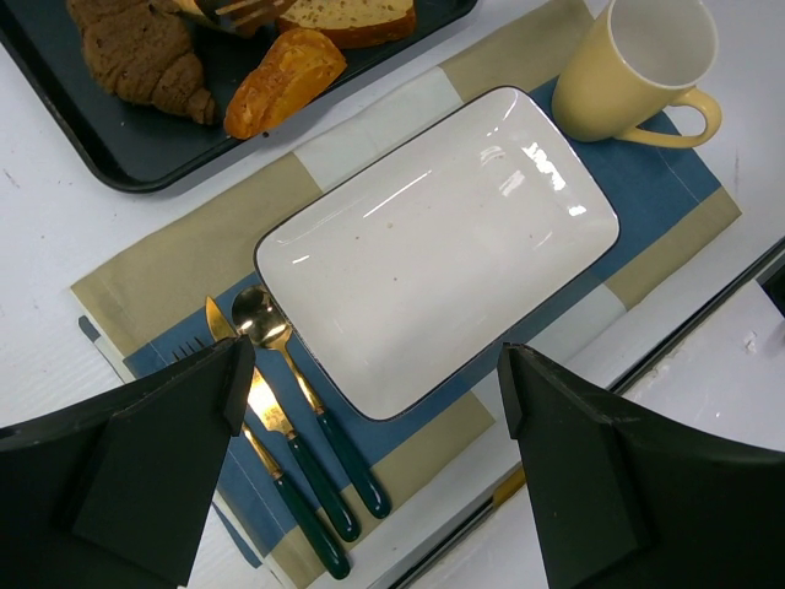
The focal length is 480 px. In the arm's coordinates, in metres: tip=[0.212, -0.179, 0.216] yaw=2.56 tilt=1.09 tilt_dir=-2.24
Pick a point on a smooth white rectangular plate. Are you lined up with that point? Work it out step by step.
Smooth white rectangular plate: at (415, 263)
Where the gripper would land if lowered vertically: (341, 375)
Error right in the image ≈ 0.053 m
Error up in the image ≈ 0.084 m
Image right, in the arm's axes = (cos(yaw), sin(yaw)) = (cos(2.56), sin(2.56)) = (-0.836, 0.549)
Image up, in the arm's axes = (-sin(yaw), cos(yaw)) = (-0.549, -0.836)
Move = error right × image right + error up × image up = 0.053 × (-0.836, 0.549) + 0.084 × (-0.549, -0.836) = (-0.090, -0.041) m
Goal = tip + move = (0.212, -0.179) + (-0.090, -0.041) = (0.122, -0.220) m
Length of the move = √((-0.090)² + (-0.041)²) = 0.099 m
Lined up (within 0.02 m)? 0.099 ≥ 0.02, so no
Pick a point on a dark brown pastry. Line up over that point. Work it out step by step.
Dark brown pastry: at (137, 49)
Where the gripper would land if lowered vertically: (341, 375)
Error right in the image ≈ -0.142 m
Error up in the image ≈ 0.208 m
Image right, in the arm's axes = (cos(yaw), sin(yaw)) = (cos(2.56), sin(2.56)) = (-0.836, 0.549)
Image up, in the arm's axes = (-sin(yaw), cos(yaw)) = (-0.549, -0.836)
Move = error right × image right + error up × image up = -0.142 × (-0.836, 0.549) + 0.208 × (-0.549, -0.836) = (0.005, -0.252) m
Goal = tip + move = (0.212, -0.179) + (0.005, -0.252) = (0.217, -0.431) m
Length of the move = √(0.005² + (-0.252)²) = 0.252 m
Lined up already (within 0.02 m)? 0.252 ≥ 0.02, so no
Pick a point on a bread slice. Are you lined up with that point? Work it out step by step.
Bread slice: at (352, 23)
Where the gripper would land if lowered vertically: (341, 375)
Error right in the image ≈ 0.000 m
Error up in the image ≈ 0.266 m
Image right, in the arm's axes = (cos(yaw), sin(yaw)) = (cos(2.56), sin(2.56)) = (-0.836, 0.549)
Image up, in the arm's axes = (-sin(yaw), cos(yaw)) = (-0.549, -0.836)
Move = error right × image right + error up × image up = 0.000 × (-0.836, 0.549) + 0.266 × (-0.549, -0.836) = (-0.146, -0.222) m
Goal = tip + move = (0.212, -0.179) + (-0.146, -0.222) = (0.066, -0.401) m
Length of the move = √((-0.146)² + (-0.222)²) = 0.266 m
Lined up (within 0.02 m)? 0.266 ≥ 0.02, so no
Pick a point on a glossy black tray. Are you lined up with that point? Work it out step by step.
Glossy black tray: at (140, 150)
Where the gripper would land if lowered vertically: (341, 375)
Error right in the image ≈ -0.150 m
Error up in the image ≈ 0.160 m
Image right, in the arm's axes = (cos(yaw), sin(yaw)) = (cos(2.56), sin(2.56)) = (-0.836, 0.549)
Image up, in the arm's axes = (-sin(yaw), cos(yaw)) = (-0.549, -0.836)
Move = error right × image right + error up × image up = -0.150 × (-0.836, 0.549) + 0.160 × (-0.549, -0.836) = (0.038, -0.216) m
Goal = tip + move = (0.212, -0.179) + (0.038, -0.216) = (0.250, -0.395) m
Length of the move = √(0.038² + (-0.216)²) = 0.219 m
Lined up (within 0.02 m)? 0.219 ≥ 0.02, so no
